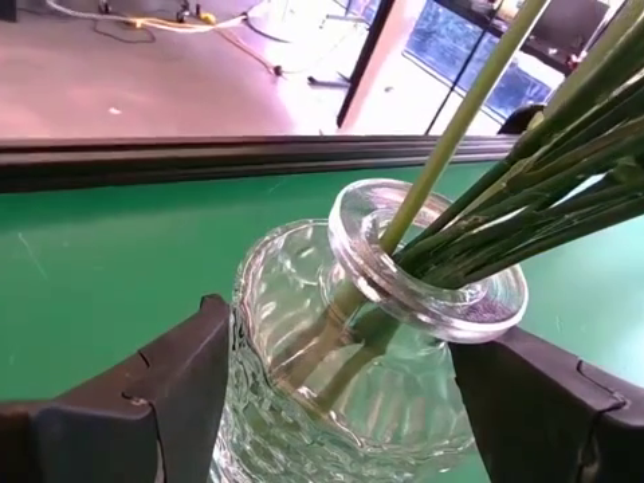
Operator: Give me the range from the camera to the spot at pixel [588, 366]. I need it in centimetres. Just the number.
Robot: 7.1
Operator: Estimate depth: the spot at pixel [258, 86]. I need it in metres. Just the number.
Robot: 2.324
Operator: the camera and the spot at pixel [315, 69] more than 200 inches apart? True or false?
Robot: false
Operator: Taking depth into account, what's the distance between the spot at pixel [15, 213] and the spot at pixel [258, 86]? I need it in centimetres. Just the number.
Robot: 226.3
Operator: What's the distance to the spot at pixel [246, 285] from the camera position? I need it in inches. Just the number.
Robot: 4.0
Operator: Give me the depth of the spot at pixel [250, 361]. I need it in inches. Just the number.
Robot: 3.8
